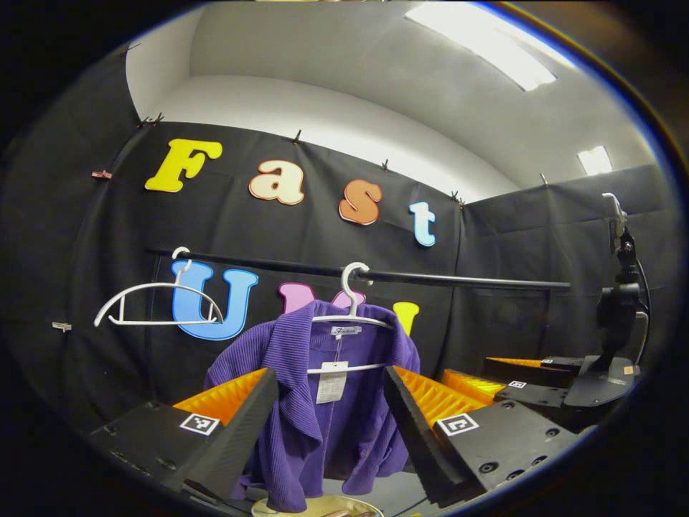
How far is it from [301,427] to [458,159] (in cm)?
248.0

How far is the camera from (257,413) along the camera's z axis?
0.300 feet

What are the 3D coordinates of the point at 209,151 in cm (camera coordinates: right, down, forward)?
(-57.1, -52.7, 75.8)

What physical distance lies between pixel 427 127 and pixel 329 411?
2.49 metres

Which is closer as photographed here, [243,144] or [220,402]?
[220,402]

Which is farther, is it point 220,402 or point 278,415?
point 278,415

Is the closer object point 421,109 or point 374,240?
point 374,240

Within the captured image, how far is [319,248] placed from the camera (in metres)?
0.90

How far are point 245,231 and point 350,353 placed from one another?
65.7 cm

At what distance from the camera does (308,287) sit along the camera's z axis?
2.706 feet

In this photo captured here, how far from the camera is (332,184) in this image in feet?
3.23

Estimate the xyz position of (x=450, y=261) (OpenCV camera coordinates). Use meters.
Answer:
(0.575, 0.019, 1.153)

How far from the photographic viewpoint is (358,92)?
160.5 cm

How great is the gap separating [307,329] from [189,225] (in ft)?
2.36

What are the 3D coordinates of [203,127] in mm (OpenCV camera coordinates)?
(-653, -709, 762)

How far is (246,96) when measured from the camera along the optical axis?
1163 millimetres

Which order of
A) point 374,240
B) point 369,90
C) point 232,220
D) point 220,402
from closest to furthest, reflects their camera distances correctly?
point 220,402 < point 232,220 < point 374,240 < point 369,90

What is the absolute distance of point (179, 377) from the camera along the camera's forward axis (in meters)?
0.57

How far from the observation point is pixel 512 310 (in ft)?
2.59

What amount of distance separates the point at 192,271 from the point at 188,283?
5.4 centimetres

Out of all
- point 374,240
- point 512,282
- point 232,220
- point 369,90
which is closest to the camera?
point 512,282

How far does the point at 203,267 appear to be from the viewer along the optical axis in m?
0.69

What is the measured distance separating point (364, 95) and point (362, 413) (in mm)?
2442
